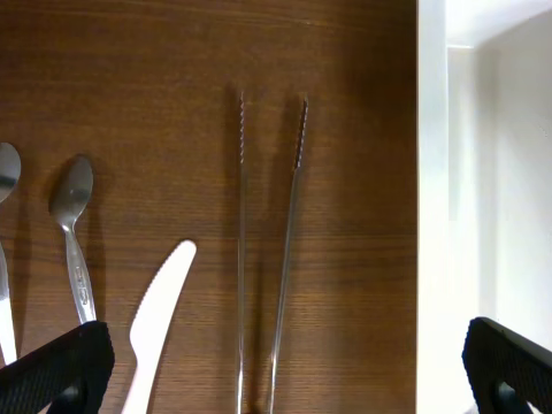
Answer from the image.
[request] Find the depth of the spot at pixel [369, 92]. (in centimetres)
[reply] Its depth is about 25.0 centimetres.
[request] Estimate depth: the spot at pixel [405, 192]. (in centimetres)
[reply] 25.1 centimetres from the camera.
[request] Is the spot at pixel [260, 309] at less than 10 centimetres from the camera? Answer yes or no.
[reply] no
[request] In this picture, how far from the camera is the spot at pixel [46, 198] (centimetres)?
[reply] 23.9 centimetres from the camera.
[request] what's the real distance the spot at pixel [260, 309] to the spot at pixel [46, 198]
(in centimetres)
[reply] Estimated: 15.3 centimetres.
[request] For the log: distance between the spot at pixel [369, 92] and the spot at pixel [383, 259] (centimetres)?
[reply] Straight line: 11.3 centimetres.
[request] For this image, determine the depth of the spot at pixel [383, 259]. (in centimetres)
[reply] 24.9 centimetres.
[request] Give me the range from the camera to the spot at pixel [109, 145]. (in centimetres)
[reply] I'd say 24.2 centimetres.
